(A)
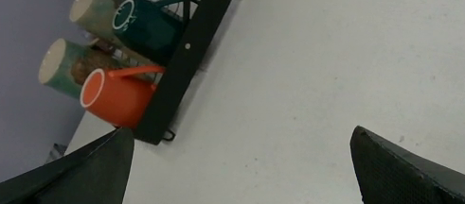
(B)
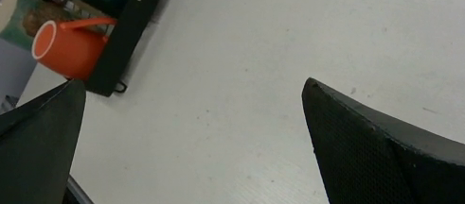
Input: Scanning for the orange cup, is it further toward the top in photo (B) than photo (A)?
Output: Yes
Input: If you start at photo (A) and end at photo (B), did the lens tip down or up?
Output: Down
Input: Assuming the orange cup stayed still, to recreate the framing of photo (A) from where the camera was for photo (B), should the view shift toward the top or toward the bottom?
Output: Toward the top
